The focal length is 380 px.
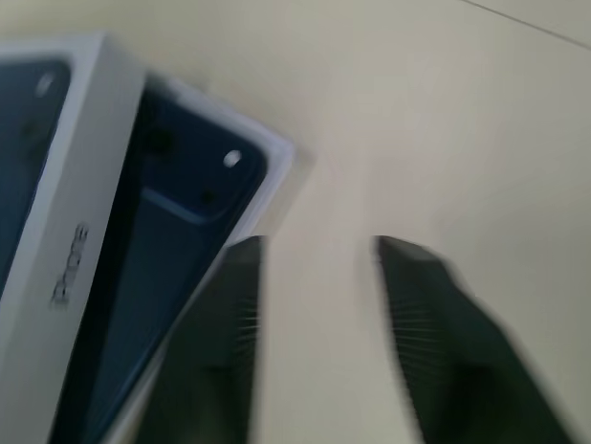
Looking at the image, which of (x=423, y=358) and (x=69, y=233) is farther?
(x=69, y=233)

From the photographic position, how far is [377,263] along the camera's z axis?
12.7 cm

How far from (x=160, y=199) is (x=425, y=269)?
0.312 ft

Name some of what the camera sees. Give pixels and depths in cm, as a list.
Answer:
- white box (273, 167): 14.2 cm

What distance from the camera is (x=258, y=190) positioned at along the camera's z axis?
0.14m

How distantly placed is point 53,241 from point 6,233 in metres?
0.01

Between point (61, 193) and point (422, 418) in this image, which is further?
point (61, 193)

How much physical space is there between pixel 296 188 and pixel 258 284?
2.69 inches

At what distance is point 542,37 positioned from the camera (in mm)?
156

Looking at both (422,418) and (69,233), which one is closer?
(422,418)

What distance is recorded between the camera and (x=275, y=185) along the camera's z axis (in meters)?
0.14

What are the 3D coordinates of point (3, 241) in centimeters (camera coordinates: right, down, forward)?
(-8.0, 0.5, 10.0)

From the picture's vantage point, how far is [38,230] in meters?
0.10

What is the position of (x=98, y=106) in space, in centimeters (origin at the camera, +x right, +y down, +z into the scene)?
(-5.8, -3.4, 10.9)

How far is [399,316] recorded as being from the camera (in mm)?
81

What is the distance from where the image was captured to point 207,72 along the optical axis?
0.16 metres

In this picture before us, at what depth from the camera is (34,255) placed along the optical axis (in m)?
0.10

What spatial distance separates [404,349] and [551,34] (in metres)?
0.15
